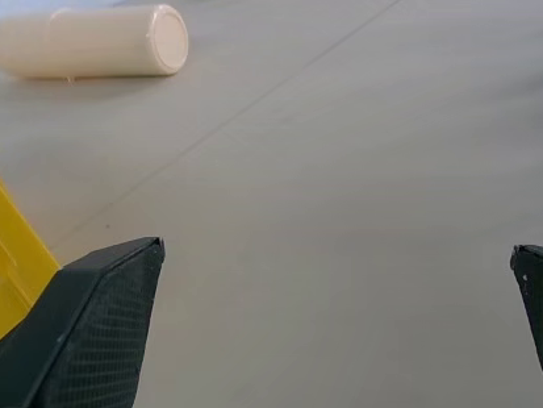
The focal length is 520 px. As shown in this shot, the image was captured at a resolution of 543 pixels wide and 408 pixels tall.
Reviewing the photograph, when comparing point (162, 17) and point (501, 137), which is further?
point (162, 17)

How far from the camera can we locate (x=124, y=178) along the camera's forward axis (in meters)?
0.347

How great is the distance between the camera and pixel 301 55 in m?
0.473

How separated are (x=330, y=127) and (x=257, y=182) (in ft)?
0.236

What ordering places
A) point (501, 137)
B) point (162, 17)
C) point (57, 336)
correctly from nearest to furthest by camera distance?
point (57, 336)
point (501, 137)
point (162, 17)

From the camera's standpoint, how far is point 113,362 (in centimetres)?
7.4

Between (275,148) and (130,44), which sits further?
(130,44)

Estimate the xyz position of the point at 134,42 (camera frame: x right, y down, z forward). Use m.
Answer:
(-0.117, -0.139, 0.458)

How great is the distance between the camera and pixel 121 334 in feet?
0.254

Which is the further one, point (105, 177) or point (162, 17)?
point (162, 17)

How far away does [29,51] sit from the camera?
0.511m

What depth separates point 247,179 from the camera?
0.310m

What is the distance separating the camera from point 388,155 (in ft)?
0.965

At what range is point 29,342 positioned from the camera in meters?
0.064

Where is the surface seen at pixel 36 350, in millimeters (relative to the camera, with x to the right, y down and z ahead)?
(-28, 18, 62)

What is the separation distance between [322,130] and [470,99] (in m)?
0.098

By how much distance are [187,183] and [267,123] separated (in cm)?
8.2

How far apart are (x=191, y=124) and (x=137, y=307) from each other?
0.323 metres

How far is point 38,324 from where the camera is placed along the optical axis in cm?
6.7

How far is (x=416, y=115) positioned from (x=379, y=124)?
0.080 ft

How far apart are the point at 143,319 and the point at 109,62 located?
1.430 feet

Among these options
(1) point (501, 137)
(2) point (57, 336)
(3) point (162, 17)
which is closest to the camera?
(2) point (57, 336)

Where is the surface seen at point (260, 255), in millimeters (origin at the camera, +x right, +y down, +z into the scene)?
(-5, 25, 243)
